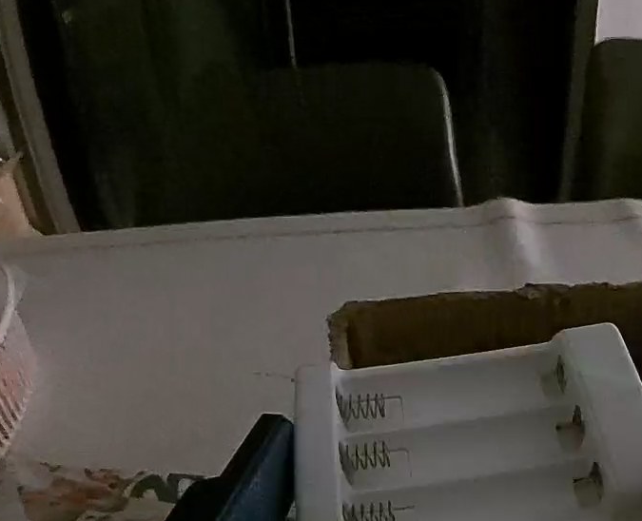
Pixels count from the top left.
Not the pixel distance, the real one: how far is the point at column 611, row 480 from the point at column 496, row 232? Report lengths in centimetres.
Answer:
roughly 43.1 cm
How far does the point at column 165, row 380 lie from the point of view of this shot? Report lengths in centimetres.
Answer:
roughly 42.0 cm
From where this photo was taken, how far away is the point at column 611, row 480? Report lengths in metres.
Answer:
roughly 0.092 m
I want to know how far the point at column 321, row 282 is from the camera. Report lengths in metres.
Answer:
roughly 0.484 m
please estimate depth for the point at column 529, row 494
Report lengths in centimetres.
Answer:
roughly 10.1 cm
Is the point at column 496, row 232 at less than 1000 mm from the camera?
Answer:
yes
